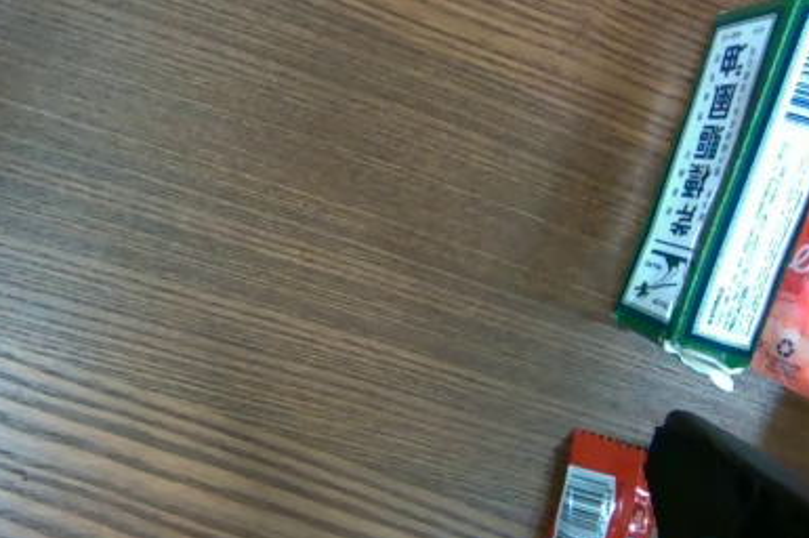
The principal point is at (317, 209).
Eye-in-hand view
Find the displacement vector from the gripper fingertips to the red sachet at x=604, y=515, in cm, with components along the camera axes, x right, y down, z forward.
Answer:
(8.8, 5.8, 10.8)
